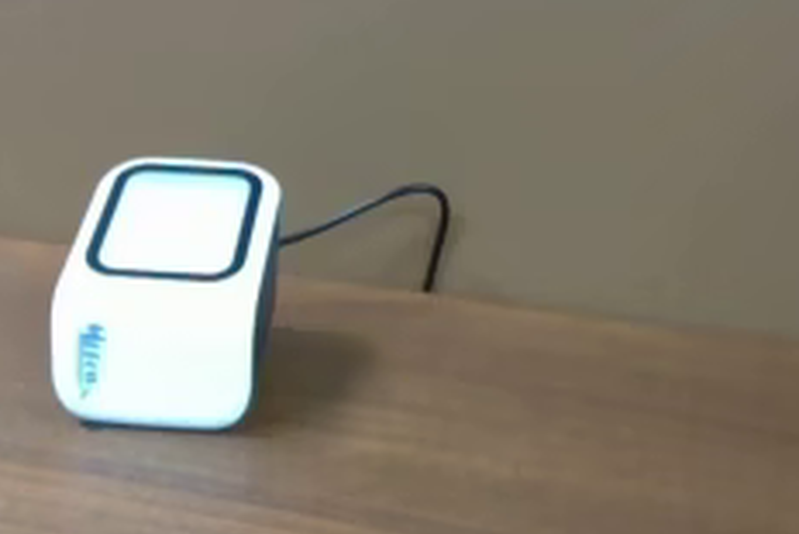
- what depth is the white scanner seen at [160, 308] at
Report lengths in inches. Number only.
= 19.0
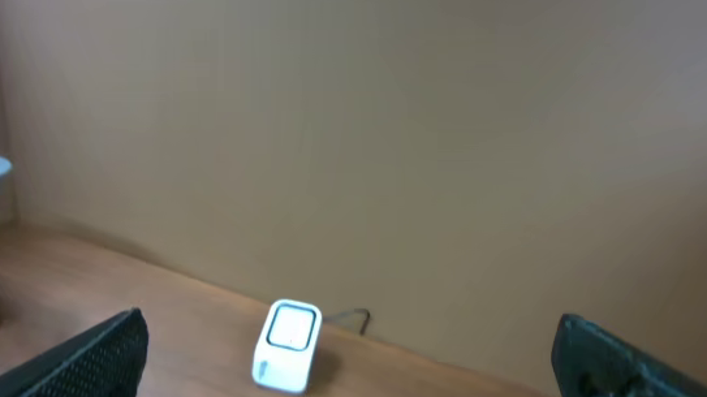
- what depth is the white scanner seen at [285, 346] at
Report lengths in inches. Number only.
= 26.7
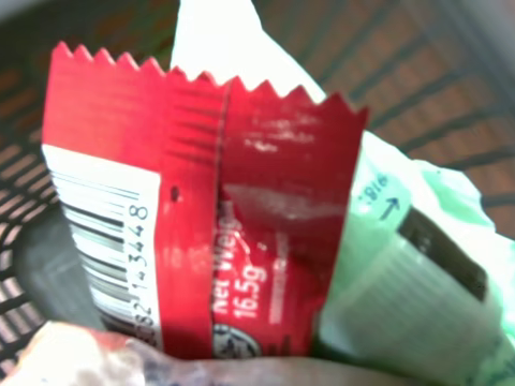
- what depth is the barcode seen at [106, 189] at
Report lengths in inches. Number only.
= 2.6
